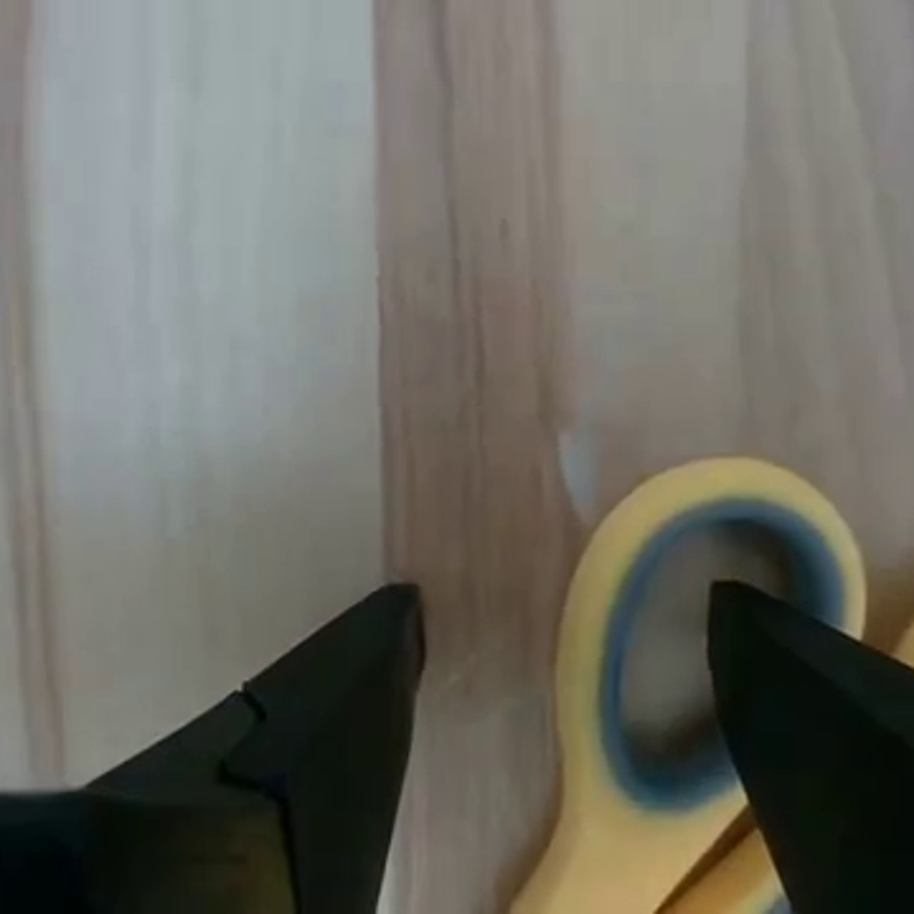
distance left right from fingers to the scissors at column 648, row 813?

right: 0.011 meters

